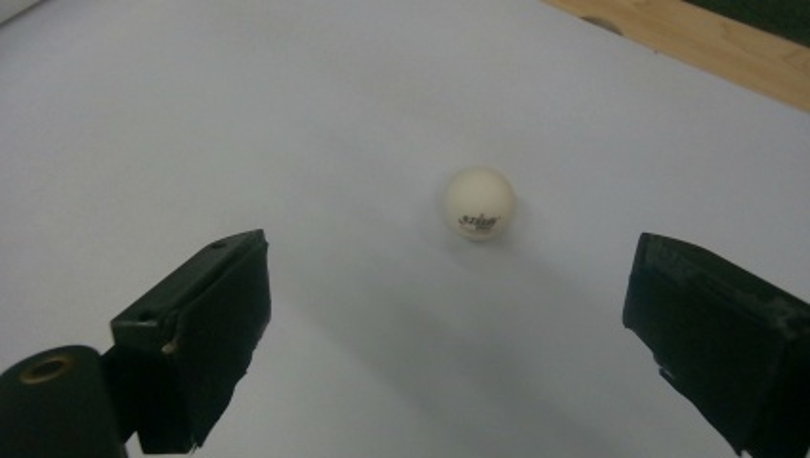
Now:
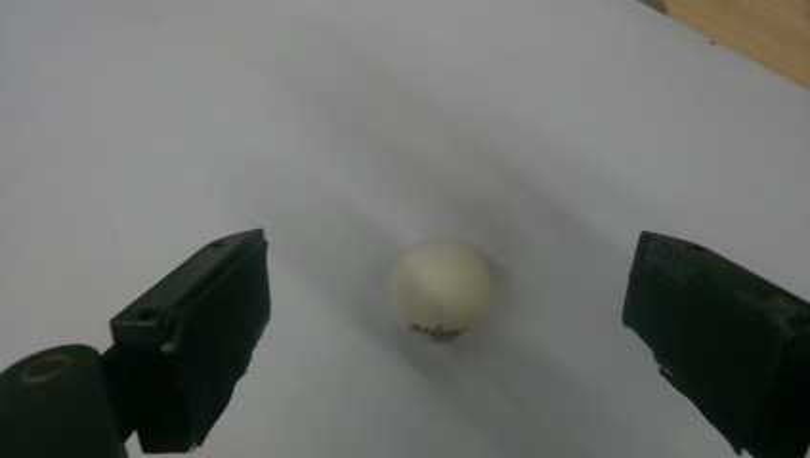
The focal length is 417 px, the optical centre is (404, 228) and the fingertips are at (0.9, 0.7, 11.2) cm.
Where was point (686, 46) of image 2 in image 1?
[638, 55]
